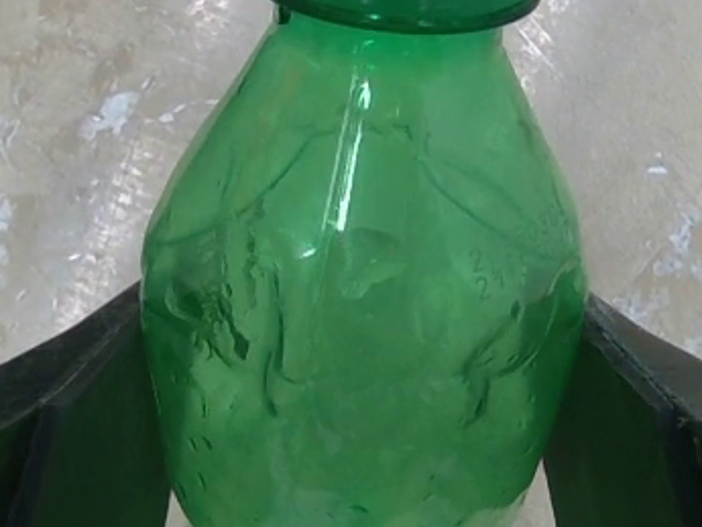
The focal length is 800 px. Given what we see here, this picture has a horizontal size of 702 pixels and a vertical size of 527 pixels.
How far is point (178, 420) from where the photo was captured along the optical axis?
11.1 centimetres

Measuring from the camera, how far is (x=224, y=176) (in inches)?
3.75

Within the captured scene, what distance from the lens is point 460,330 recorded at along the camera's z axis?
95 millimetres

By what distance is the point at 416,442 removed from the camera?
0.100 meters

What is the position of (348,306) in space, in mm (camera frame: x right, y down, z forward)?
(0, 5, 92)

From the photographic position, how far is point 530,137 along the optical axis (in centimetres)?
9.9

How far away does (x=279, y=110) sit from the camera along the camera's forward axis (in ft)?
0.295

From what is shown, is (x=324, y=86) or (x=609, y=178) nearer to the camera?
(x=324, y=86)

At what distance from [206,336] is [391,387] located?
0.024 metres

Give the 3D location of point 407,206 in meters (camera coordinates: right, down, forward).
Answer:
(0.006, -0.006, 0.089)

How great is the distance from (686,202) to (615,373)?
6.93 inches

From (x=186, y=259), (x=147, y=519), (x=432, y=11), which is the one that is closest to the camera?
(x=432, y=11)

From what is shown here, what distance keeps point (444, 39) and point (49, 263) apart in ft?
0.617

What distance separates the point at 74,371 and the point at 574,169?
0.623 ft

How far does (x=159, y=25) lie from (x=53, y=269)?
0.265 ft

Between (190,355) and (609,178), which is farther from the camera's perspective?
(609,178)

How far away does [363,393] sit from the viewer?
0.314 ft

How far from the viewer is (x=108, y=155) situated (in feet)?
0.797

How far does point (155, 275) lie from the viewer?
4.19 inches

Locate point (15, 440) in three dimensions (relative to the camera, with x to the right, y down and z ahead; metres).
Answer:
(-0.031, 0.016, 0.077)

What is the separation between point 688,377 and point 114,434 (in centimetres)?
7.0

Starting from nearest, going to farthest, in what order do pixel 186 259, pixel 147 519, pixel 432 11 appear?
1. pixel 432 11
2. pixel 186 259
3. pixel 147 519
